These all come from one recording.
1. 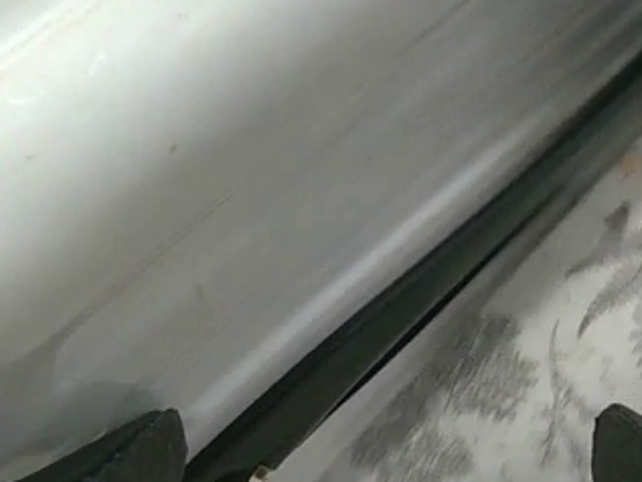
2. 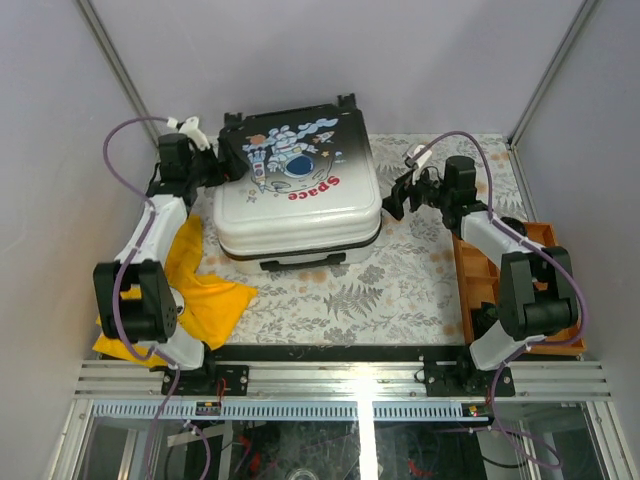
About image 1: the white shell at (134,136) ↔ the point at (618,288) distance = 26.4 cm
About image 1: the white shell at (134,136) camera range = 12.0 cm
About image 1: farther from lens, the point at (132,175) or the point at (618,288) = the point at (618,288)
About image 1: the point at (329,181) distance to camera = 14.9 cm
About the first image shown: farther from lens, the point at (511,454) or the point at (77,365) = the point at (511,454)
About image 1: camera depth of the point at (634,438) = 11.8 cm
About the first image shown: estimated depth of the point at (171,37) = 12.0 cm
